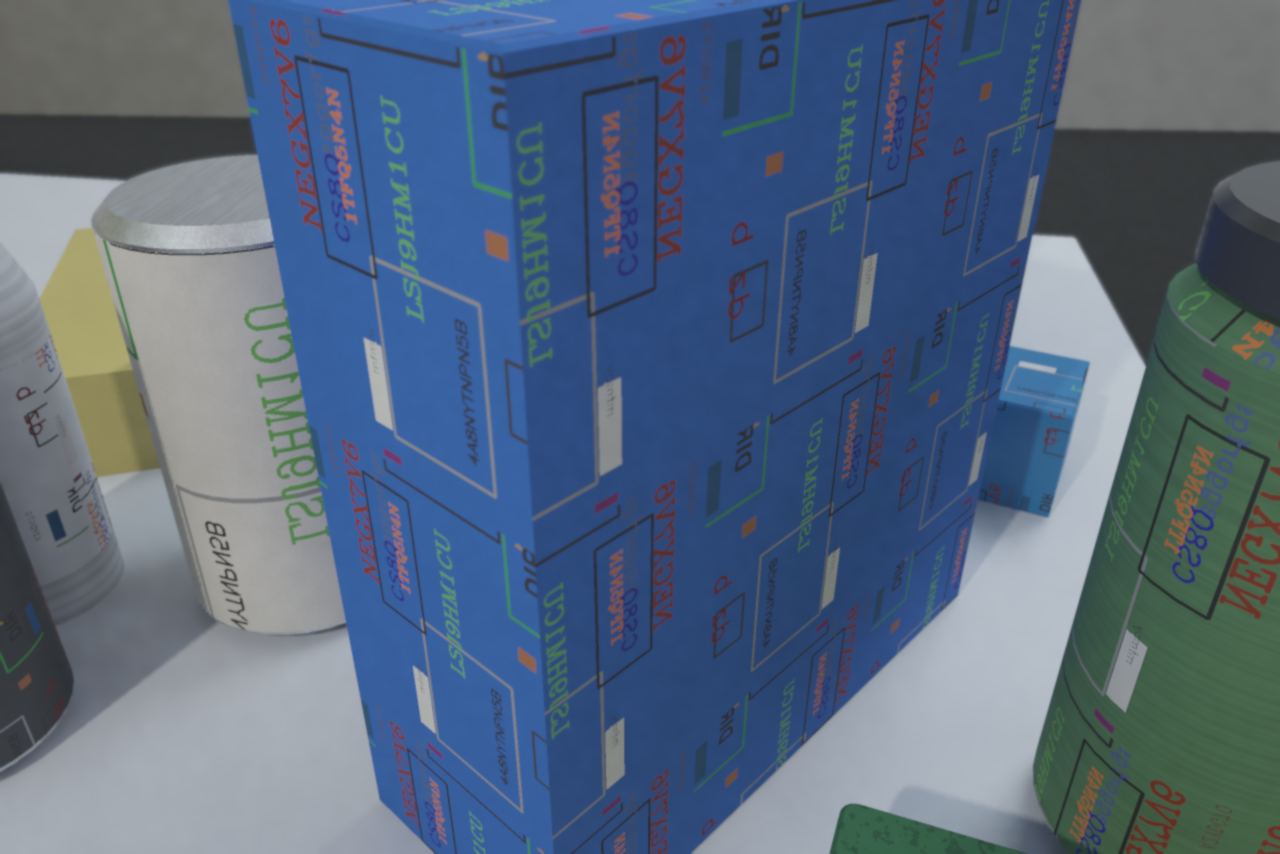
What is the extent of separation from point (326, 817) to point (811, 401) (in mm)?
149

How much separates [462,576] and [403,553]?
18mm

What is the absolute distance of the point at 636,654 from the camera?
0.594ft

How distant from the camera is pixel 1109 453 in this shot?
14.85 inches

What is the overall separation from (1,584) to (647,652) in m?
0.157

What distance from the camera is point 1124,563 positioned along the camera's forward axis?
19.3cm

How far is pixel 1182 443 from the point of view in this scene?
0.174 metres

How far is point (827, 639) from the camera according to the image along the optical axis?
24.3 centimetres

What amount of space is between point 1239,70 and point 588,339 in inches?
156.50

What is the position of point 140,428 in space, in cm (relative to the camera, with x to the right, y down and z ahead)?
(-17.5, 0.1, 35.8)

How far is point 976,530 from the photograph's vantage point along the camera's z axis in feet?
1.101

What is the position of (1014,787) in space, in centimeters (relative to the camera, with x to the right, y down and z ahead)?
(9.0, 8.7, 24.6)

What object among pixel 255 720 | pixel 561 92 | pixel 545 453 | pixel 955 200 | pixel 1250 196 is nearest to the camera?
pixel 561 92

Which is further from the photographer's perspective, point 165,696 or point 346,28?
point 165,696

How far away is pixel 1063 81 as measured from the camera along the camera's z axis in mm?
230

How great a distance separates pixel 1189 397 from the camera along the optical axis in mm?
172

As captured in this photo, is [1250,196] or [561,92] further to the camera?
[1250,196]

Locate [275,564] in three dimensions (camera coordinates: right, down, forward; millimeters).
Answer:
(-98, 37, 273)

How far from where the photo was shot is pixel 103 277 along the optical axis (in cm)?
41.7

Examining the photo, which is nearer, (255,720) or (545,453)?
(545,453)

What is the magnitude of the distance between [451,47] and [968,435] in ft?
0.611

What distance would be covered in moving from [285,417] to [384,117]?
5.34 inches

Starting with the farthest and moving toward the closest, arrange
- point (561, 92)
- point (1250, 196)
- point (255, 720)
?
point (255, 720), point (1250, 196), point (561, 92)
